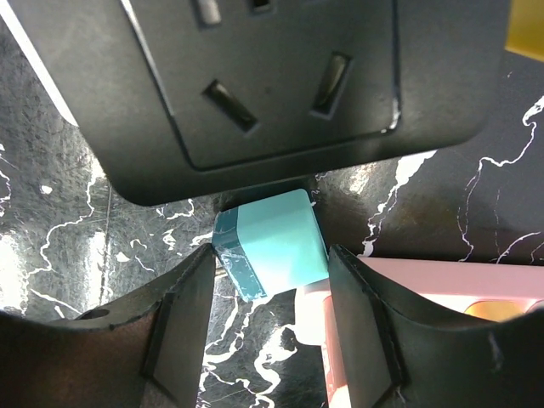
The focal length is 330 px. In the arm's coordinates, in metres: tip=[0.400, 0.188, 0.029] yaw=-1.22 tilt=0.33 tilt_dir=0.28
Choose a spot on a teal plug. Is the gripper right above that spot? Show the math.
Teal plug: at (267, 241)
Going straight down, the gripper lands at: (271, 250)
Gap right in the picture ≈ -0.001 m
Gap up in the picture ≈ 0.011 m
Picture right, in the arm's axes = (cos(yaw), sin(yaw)) = (cos(-1.22), sin(-1.22)) = (0.344, -0.939)
Picture up, in the arm's axes = (-sin(yaw), cos(yaw)) = (0.939, 0.344)
Move = gap right * picture right + gap up * picture up = -0.001 * (0.344, -0.939) + 0.011 * (0.939, 0.344) = (0.010, 0.005) m
Target = tip + move = (0.400, 0.188) + (0.010, 0.005) = (0.410, 0.193) m
Distance to move = sqrt(0.010^2 + 0.005^2) = 0.011 m
Lined up (within 0.02 m)? 0.011 < 0.02, so yes
